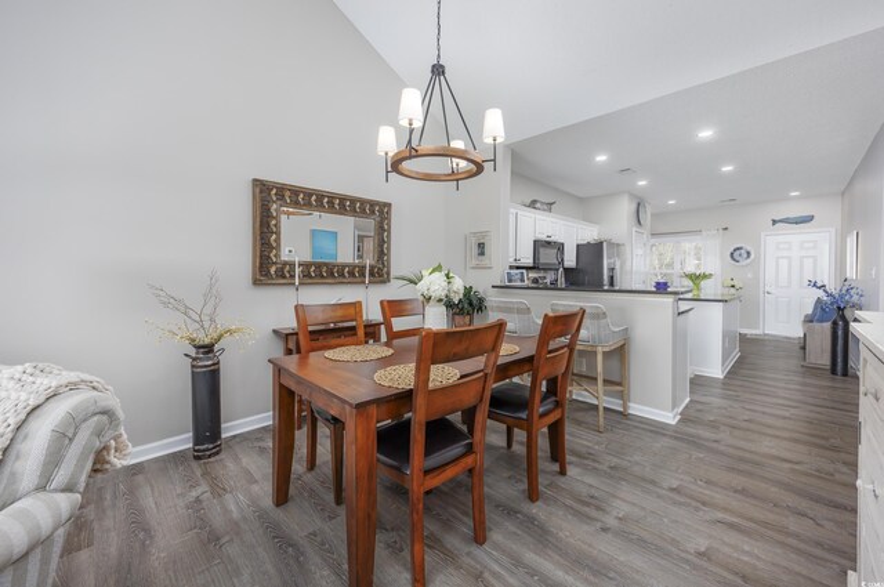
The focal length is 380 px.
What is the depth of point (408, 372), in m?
1.61
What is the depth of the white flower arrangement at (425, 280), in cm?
203.9
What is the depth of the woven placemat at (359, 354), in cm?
204.9
